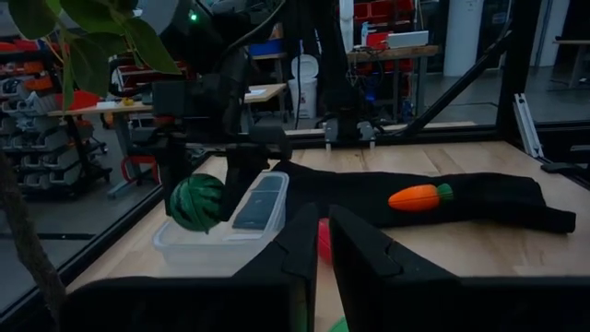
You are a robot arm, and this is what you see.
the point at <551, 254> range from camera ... 13.7 inches
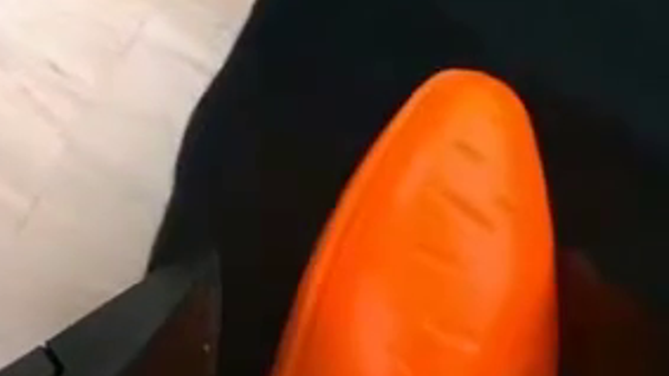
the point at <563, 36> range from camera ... 4.6 inches
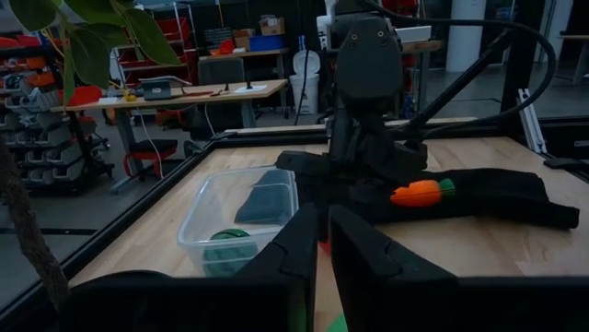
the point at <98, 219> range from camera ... 92.5 inches
